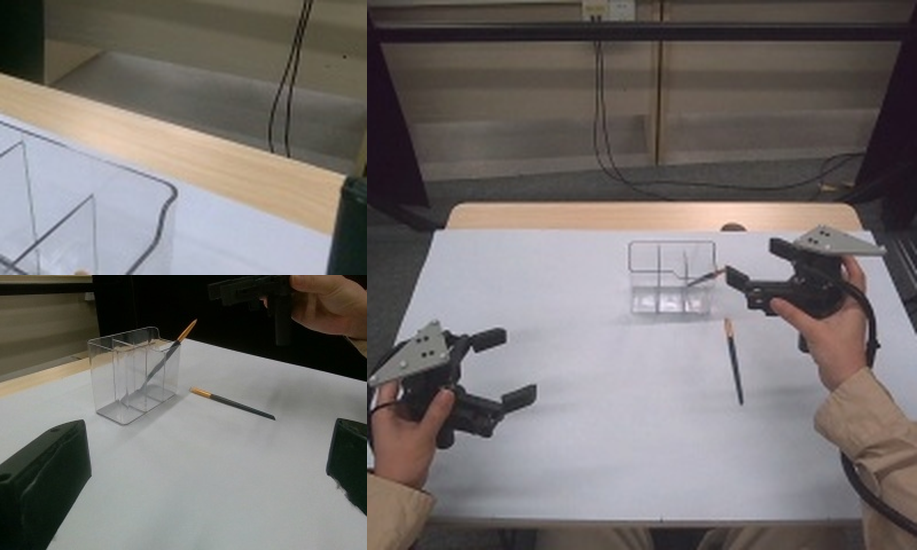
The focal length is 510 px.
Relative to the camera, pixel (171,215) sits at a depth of 0.2 meters.
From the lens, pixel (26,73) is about 1.4 meters away.
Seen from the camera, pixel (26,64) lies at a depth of 1.4 meters.
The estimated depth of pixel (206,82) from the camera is 2.0 meters.
